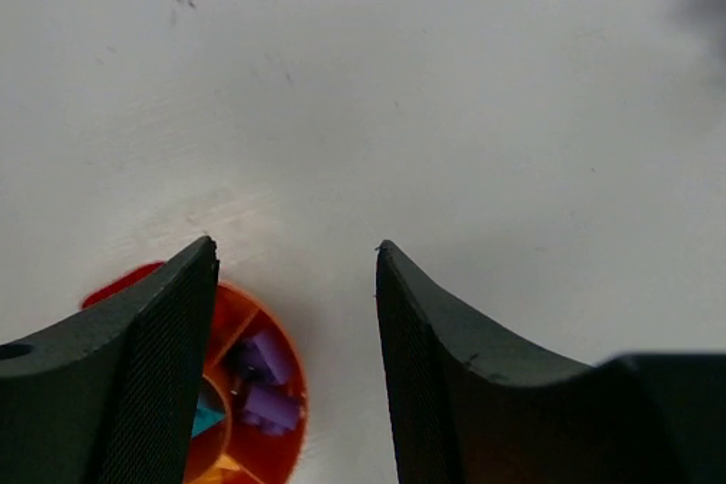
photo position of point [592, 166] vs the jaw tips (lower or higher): higher
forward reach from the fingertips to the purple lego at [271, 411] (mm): 21
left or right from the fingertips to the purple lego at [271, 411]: left
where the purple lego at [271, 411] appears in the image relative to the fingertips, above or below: below
